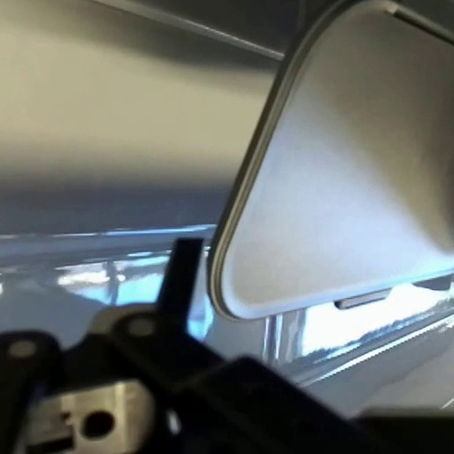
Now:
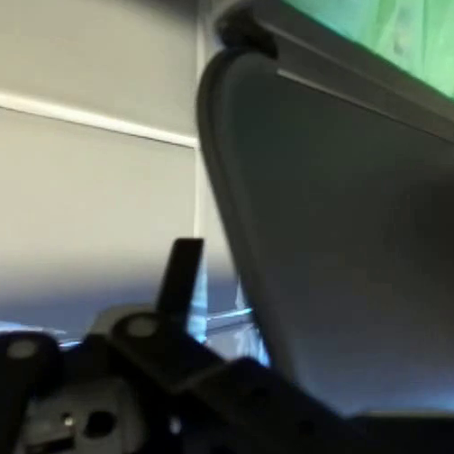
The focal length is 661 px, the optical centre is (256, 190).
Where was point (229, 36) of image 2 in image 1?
out of view
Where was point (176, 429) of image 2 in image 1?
on the gripper
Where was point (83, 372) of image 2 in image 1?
on the gripper
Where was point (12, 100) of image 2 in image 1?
[147, 10]
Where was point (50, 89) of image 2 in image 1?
[178, 2]
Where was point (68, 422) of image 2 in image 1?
on the gripper
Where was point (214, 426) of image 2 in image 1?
on the gripper
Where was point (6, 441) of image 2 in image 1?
on the gripper
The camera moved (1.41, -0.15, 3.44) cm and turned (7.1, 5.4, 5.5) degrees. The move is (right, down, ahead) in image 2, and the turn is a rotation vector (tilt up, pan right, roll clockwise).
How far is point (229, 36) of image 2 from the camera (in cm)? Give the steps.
Same point in image 1: out of view, so can't triangulate
Depth ≈ 16.2 cm
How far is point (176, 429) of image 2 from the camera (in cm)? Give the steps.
Same point in image 1: it moves with the camera, so can't triangulate
Depth ≈ 9.9 cm
